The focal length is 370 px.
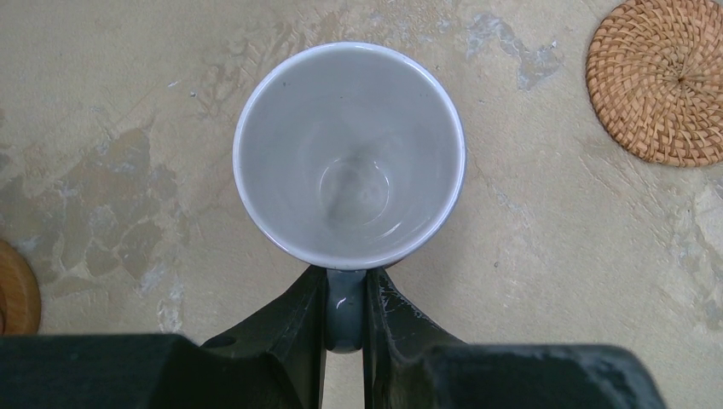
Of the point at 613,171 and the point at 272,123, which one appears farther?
the point at 613,171

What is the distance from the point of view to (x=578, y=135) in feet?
0.69

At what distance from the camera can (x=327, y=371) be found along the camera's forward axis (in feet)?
0.62

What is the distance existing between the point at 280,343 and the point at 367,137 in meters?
0.10

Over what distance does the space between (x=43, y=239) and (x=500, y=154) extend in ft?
0.82

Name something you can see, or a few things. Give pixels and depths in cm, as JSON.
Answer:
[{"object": "grey mug", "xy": [349, 154], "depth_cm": 15.7}]

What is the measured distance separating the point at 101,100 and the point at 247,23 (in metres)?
0.09

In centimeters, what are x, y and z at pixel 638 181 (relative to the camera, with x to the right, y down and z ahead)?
(15.5, -1.5, 20.7)

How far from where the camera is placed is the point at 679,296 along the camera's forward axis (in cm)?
20.0

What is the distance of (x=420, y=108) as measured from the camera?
0.12m

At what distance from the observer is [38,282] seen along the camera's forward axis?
0.622 feet

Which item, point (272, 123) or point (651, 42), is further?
point (651, 42)

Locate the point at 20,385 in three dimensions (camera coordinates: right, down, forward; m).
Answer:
(-0.029, 0.015, 0.031)

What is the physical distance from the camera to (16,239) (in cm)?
19.2

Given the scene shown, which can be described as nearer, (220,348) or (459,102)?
(220,348)

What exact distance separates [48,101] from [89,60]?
3.1cm

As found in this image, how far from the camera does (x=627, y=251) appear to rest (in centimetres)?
20.2

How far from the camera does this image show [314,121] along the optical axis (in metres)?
0.13
